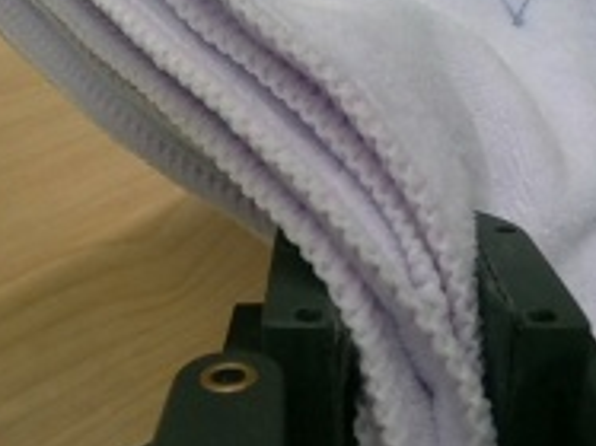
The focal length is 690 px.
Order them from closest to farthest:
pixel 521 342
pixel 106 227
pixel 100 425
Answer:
pixel 521 342
pixel 100 425
pixel 106 227

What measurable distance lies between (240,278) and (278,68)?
0.164 metres

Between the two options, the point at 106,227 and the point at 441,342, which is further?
the point at 106,227

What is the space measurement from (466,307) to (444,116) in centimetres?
3.4

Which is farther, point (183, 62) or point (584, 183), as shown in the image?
point (584, 183)

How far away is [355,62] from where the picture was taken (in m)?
0.097

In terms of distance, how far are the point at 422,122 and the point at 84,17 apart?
0.050 m

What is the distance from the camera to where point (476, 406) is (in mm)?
83

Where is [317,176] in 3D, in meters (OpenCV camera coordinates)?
(0.003, -0.006, 0.089)

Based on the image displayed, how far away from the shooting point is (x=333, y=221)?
8.7 centimetres

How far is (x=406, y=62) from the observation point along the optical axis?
110mm

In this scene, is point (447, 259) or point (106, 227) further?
point (106, 227)

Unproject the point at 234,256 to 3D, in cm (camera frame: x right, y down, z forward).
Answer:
(-2.3, 1.3, 25.9)

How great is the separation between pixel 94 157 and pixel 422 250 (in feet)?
0.731

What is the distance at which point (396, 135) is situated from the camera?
92 millimetres

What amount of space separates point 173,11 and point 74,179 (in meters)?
0.193

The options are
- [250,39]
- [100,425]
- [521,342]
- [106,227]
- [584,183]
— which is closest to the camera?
[521,342]

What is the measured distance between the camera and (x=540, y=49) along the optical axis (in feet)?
0.488

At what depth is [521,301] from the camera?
0.261 ft

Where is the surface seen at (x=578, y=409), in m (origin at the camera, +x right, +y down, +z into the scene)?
(0.030, 0.020, 0.073)

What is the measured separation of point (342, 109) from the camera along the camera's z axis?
3.65 inches

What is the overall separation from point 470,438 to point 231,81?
2.17 inches

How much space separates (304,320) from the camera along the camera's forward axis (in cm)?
8.1
